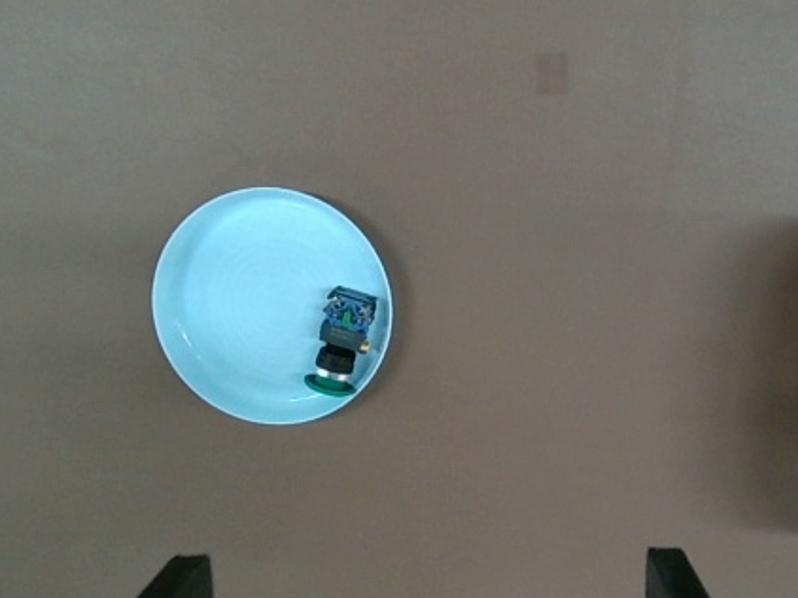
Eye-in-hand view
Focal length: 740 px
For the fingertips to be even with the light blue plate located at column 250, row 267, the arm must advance 40.9 cm.
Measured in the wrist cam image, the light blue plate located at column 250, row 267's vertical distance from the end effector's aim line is 4.1 cm up.
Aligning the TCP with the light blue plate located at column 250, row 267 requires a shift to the left.
